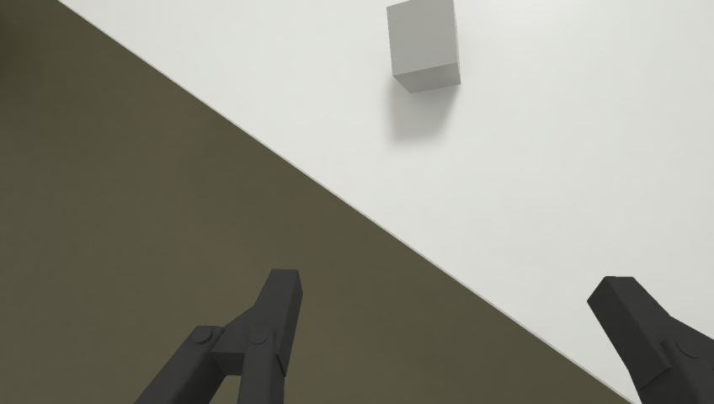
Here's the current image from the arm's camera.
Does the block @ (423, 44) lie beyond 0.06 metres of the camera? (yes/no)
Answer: Yes.
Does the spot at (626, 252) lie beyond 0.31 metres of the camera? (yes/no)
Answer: No.
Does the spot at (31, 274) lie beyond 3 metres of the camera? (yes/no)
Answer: No.
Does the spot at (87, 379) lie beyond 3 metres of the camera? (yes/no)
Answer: No.
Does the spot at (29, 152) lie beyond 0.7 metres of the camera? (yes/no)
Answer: Yes.
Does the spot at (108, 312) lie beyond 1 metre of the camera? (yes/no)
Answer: Yes.
